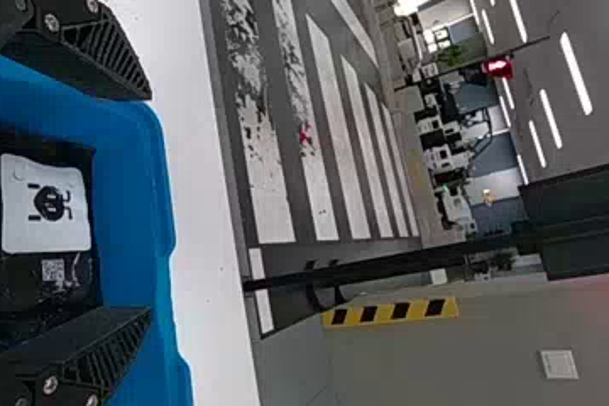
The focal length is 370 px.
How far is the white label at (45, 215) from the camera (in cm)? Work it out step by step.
True size ≈ 6.0 cm
Edges: (44, 167), (46, 251)
Size in pixels = sqrt((46 - 44)^2 + (251 - 167)^2) = 84 px
Distance = focal length * true size / size in pixels = 370 * 6.0 / 84 = 26.4 cm
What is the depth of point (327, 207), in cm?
287.4
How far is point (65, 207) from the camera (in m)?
0.258
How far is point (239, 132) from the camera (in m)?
2.009
